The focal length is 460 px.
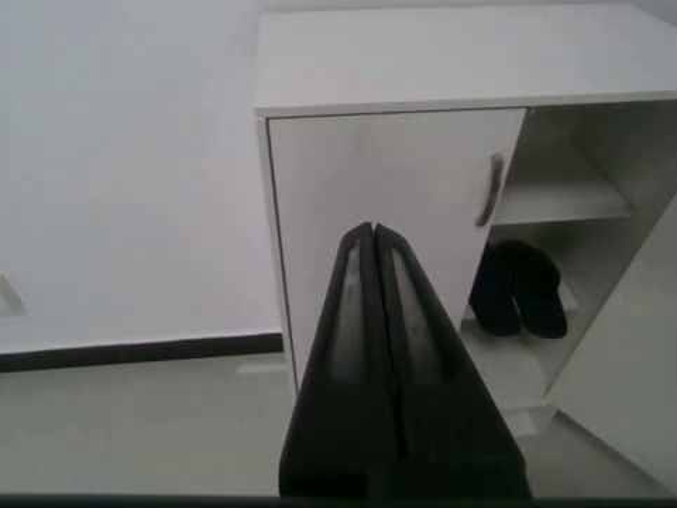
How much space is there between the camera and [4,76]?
614 millimetres

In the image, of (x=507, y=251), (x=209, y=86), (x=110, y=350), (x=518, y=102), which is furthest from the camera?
(x=110, y=350)

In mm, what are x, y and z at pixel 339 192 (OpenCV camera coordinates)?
(0, -60, 449)

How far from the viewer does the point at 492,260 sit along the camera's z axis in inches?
32.59

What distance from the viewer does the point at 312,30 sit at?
528 millimetres

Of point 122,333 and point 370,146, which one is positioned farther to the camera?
point 122,333

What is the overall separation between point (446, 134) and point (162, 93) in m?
0.43

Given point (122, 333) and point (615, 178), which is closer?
point (615, 178)

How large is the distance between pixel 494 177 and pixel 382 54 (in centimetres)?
16.8

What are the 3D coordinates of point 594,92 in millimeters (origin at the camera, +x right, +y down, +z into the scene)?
(231, -146, 415)

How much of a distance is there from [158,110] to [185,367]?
63.3 cm

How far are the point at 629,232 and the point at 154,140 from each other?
0.71m

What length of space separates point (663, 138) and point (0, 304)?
1135mm

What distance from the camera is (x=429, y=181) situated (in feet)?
1.50

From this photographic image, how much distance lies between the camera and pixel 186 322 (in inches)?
39.88

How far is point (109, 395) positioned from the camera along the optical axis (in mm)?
1026

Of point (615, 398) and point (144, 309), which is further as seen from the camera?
point (144, 309)

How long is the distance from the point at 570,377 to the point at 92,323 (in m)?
0.96

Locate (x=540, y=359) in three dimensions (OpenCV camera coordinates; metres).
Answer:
(0.408, 0.212, 0.925)

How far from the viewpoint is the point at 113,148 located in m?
0.70

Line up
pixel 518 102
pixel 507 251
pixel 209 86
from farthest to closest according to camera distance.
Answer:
pixel 507 251
pixel 209 86
pixel 518 102

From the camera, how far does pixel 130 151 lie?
0.71 metres

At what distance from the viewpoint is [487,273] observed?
81.0 centimetres
